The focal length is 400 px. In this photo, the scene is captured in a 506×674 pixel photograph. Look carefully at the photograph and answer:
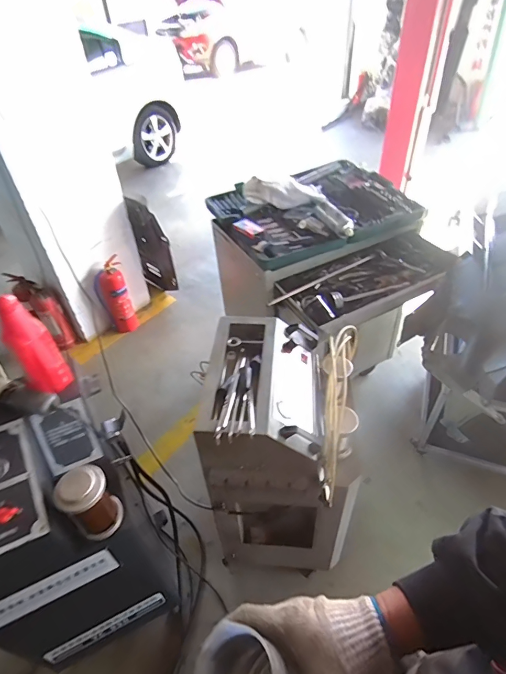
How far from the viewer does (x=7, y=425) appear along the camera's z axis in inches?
35.42

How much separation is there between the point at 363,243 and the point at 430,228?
0.592m

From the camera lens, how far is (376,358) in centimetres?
208.8

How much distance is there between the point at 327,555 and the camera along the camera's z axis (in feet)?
4.419

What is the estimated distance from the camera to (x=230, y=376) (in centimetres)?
105.3

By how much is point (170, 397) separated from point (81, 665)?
1.184 metres

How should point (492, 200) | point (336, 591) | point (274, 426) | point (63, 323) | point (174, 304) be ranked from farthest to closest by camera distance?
1. point (174, 304)
2. point (63, 323)
3. point (336, 591)
4. point (492, 200)
5. point (274, 426)

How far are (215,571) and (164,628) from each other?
248 mm

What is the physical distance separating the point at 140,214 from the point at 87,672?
212.9cm

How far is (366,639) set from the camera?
35.2 centimetres

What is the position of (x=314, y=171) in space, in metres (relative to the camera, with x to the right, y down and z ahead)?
(0.259, -0.701, 1.712)

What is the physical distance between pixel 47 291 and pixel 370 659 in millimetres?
2353

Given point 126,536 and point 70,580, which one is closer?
point 70,580

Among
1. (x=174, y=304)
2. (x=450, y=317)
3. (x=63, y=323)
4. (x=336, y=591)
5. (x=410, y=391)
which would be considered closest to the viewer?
(x=450, y=317)

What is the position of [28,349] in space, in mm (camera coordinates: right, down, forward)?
(-472, 27, 848)

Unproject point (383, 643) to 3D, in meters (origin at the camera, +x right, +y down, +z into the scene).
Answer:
(0.114, 0.268, 0.352)

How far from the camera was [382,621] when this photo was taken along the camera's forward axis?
0.362 metres

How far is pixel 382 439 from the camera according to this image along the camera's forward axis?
1.877 metres

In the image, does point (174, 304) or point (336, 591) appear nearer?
point (336, 591)

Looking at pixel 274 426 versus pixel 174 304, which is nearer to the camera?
pixel 274 426

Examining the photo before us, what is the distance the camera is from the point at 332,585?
1.679m

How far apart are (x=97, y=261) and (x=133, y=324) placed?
0.455m

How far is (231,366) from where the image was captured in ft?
3.617
